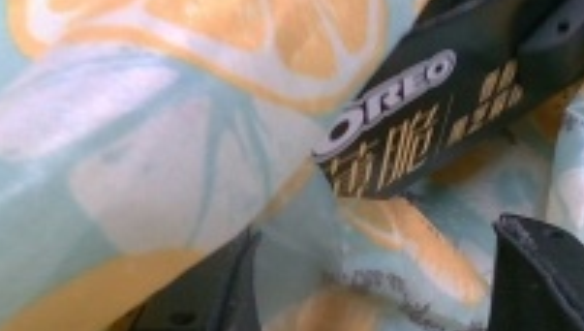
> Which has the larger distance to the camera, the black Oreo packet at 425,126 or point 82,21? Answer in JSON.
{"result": "black Oreo packet at 425,126"}
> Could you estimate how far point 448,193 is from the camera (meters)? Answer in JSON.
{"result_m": 0.200}
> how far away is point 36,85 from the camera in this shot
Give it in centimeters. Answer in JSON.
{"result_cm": 6.8}
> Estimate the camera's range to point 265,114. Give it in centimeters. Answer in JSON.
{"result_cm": 7.8}
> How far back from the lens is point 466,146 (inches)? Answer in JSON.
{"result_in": 6.9}
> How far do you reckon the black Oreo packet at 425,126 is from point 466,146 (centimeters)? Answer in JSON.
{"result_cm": 2.3}
